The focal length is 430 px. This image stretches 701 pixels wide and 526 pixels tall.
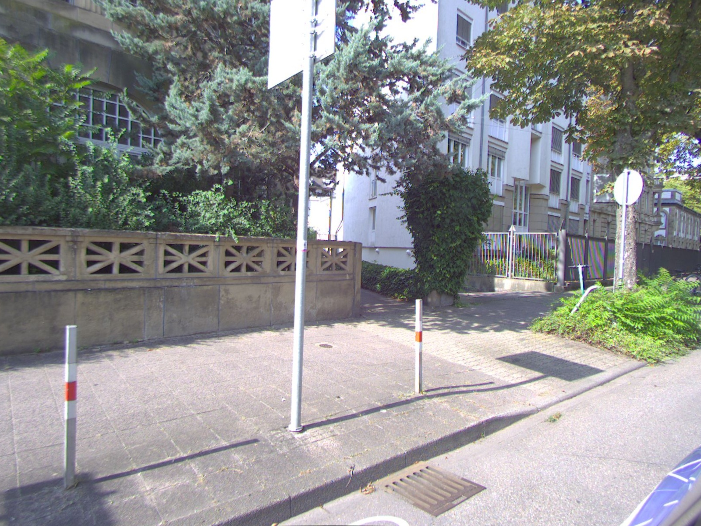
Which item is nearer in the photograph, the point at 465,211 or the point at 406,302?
the point at 465,211

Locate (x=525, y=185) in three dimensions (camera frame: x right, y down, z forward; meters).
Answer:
(10.94, -4.71, 27.73)

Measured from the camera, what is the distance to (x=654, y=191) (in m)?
47.0

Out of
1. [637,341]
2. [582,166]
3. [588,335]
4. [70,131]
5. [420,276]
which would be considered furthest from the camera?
[582,166]

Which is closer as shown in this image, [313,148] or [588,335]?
[313,148]

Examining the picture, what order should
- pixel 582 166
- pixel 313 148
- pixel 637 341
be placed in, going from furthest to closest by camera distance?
1. pixel 582 166
2. pixel 637 341
3. pixel 313 148

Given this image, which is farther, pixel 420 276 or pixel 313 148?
pixel 420 276

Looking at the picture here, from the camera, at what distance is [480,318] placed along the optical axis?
29.5ft

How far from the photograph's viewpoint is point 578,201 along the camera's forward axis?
33.0m

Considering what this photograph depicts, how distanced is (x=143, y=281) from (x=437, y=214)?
6.30 metres

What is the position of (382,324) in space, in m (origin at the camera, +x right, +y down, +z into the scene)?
(0.56, 1.03, 7.63)

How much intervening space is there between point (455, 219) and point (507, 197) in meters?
16.8

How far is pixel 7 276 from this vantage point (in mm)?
4560

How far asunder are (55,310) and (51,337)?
0.97 ft

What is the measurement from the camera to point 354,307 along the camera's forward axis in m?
8.24

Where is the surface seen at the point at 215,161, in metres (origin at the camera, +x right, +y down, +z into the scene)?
(-2.03, -1.46, 6.44)

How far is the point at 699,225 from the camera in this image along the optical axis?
67813 millimetres

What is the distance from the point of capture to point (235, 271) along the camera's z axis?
7.09 m

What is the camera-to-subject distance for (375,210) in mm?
28150

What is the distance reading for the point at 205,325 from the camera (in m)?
6.16

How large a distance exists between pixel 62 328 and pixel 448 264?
7.46 metres

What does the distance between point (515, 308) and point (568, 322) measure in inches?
106

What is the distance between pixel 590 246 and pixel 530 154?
33.1 ft
